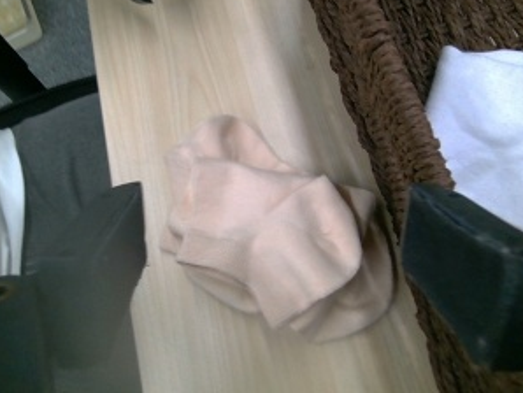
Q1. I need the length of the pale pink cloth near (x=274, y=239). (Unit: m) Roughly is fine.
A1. 0.15

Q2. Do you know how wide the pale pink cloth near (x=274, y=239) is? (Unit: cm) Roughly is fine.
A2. 8

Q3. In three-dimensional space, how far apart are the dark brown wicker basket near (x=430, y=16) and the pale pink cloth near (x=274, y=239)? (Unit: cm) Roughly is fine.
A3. 17

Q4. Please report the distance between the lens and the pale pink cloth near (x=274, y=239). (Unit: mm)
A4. 190

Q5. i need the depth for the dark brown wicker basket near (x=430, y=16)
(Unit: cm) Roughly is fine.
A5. 24

